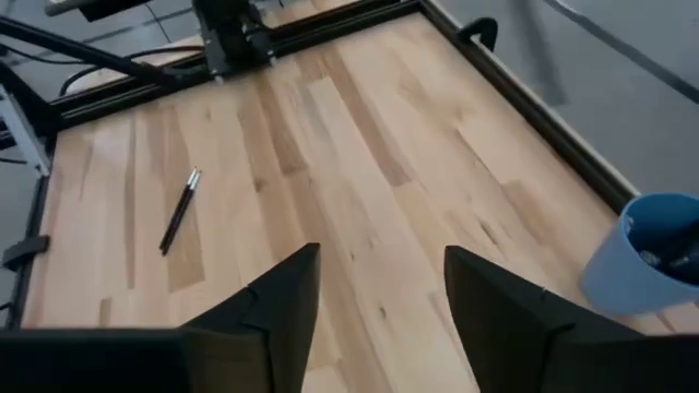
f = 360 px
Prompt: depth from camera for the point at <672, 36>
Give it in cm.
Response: 185.5 cm

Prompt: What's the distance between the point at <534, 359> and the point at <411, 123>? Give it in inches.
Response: 19.9 in

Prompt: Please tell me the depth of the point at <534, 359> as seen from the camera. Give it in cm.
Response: 6.2 cm

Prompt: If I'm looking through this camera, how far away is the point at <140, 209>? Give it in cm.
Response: 51.8 cm

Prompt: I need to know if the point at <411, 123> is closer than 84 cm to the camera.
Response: yep

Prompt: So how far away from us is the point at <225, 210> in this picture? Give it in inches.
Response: 19.6 in

